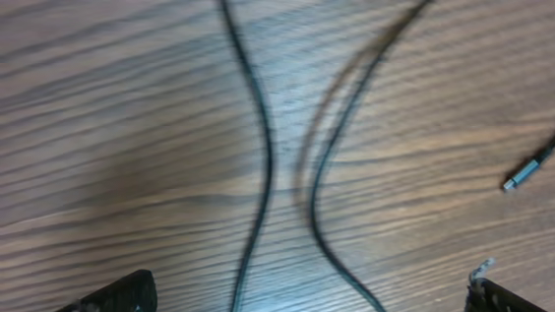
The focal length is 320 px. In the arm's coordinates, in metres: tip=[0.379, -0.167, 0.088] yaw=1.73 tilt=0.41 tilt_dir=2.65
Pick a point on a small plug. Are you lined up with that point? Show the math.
Small plug: pixel (525, 171)
Spot straight below the gripper: (273, 214)
Offset right in the image ≈ 0.179 m
Offset up in the image ≈ 0.022 m
Image right, in the arm's axes = (cos(yaw), sin(yaw)) = (cos(1.73), sin(1.73)) = (-0.159, 0.987)
Image up, in the arm's axes = (-sin(yaw), cos(yaw)) = (-0.987, -0.159)
Move = offset right × image right + offset up × image up = 0.179 × (-0.159, 0.987) + 0.022 × (-0.987, -0.159) = (-0.050, 0.173) m
Goal = tip + move = (0.379, -0.167) + (-0.050, 0.173) = (0.329, 0.006) m
Length of the move = √((-0.050)² + 0.173²) = 0.180 m
Lined up (within 0.02 m)? 0.180 ≥ 0.02, so no
